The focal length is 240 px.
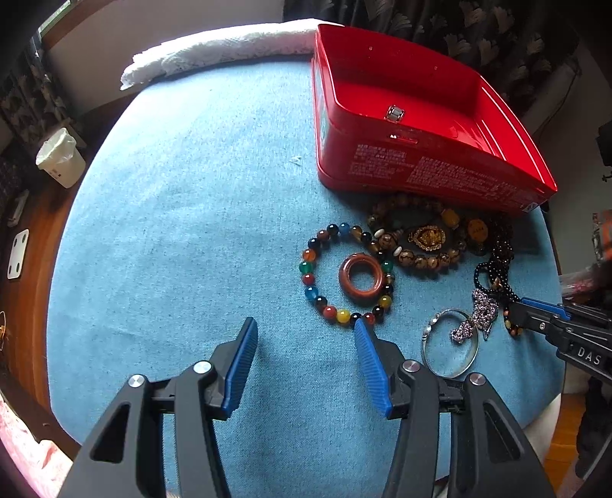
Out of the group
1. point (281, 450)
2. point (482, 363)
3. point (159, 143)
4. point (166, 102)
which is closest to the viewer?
point (281, 450)

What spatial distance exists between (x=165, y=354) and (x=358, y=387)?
120 mm

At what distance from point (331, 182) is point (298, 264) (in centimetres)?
6.3

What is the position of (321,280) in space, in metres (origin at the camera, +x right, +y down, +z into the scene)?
(0.010, 0.013, 0.144)

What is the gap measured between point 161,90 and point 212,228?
9.75 inches

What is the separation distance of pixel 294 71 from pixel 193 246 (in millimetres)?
249

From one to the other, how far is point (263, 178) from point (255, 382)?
0.452ft

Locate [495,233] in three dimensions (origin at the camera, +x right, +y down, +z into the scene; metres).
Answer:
(0.172, -0.024, 0.160)

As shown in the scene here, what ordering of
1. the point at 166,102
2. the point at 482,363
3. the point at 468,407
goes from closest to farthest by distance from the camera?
the point at 468,407, the point at 482,363, the point at 166,102

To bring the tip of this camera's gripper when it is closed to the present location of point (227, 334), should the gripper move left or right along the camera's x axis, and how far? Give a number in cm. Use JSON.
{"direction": "left", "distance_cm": 4.6}

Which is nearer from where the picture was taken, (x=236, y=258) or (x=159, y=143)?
(x=236, y=258)

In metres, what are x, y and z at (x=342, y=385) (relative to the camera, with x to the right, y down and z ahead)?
(0.021, 0.073, 0.123)

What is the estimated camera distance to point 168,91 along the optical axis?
0.668 ft

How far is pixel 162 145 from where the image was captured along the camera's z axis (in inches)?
6.74

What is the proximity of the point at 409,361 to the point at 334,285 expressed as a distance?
74 mm

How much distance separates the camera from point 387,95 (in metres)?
0.224

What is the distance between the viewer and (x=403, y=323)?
0.139m

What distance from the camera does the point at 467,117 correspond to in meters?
0.239

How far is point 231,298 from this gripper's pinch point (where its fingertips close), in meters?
0.047

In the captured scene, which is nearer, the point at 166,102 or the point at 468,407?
the point at 468,407

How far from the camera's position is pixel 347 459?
4.16 inches

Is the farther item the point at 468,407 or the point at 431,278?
the point at 431,278

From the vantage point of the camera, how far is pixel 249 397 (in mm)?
116

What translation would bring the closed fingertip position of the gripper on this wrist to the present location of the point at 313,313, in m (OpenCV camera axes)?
(0.005, -0.003, 0.006)

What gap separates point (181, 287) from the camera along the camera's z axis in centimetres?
13.4

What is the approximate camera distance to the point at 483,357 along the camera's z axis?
13.2 centimetres

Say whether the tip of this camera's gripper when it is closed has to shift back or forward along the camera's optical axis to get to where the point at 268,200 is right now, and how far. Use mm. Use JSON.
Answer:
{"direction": "forward", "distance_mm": 28}
